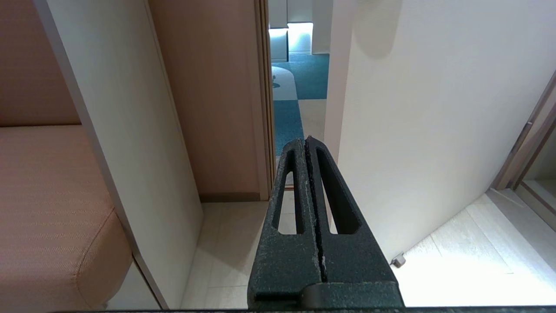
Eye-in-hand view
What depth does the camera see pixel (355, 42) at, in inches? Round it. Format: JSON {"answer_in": 16}
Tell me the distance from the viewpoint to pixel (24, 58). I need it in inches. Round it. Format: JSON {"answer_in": 32}
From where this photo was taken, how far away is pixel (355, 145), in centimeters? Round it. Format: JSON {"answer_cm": 53}
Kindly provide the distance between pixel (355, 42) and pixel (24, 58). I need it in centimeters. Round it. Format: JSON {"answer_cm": 95}
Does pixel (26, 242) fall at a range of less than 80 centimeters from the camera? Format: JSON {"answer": true}
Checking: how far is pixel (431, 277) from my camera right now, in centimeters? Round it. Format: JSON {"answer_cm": 92}
